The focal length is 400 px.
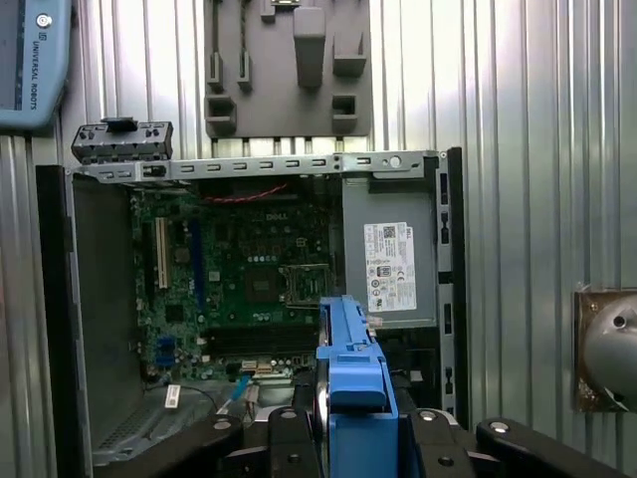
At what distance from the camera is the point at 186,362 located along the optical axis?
0.490 meters

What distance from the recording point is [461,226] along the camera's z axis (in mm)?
333

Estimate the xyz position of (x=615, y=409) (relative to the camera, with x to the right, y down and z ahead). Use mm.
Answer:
(386, 215, 506)

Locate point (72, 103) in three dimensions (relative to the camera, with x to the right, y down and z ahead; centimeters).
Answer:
(-31.3, -17.9, 49.5)

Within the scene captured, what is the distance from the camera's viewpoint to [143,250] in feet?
1.580

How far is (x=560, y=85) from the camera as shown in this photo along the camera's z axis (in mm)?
499

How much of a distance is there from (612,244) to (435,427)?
0.535m

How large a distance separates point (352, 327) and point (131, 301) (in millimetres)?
387

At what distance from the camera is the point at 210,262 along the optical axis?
486 millimetres

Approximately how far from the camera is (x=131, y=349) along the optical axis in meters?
0.472

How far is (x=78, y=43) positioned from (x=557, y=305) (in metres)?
0.699

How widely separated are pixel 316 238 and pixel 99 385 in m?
0.274

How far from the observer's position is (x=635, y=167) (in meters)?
0.504

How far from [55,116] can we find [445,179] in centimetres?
47.2

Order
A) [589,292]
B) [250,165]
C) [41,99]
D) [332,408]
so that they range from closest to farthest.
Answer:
[332,408] < [250,165] < [41,99] < [589,292]

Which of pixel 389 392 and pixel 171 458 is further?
pixel 389 392

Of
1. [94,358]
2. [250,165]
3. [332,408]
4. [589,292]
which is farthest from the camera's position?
[589,292]

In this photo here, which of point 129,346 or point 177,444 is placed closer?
point 177,444

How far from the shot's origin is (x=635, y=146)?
50.3cm

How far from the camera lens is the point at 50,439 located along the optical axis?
0.510 metres

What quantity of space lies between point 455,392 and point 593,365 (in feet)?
0.889

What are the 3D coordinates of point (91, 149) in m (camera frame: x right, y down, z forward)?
(-0.214, -0.088, 0.367)

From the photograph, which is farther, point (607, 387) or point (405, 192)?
point (607, 387)
